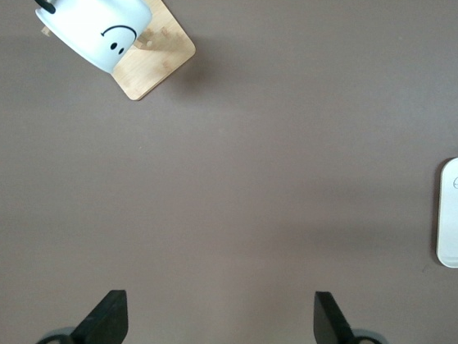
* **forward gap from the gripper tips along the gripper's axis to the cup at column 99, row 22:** 16.9 cm
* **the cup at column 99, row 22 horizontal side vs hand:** left
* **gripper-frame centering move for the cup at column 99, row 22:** left: 13.1 cm; up: 21.3 cm
